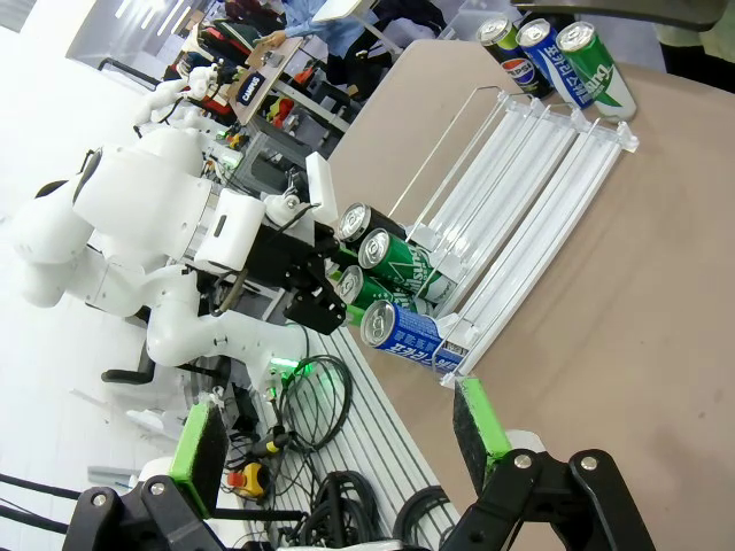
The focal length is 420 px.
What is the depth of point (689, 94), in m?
0.36
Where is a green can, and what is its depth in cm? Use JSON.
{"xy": [399, 263], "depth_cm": 48.3}
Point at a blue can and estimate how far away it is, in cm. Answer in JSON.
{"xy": [536, 35], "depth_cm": 41.5}
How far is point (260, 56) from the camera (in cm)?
227.7
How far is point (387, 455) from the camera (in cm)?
73.6
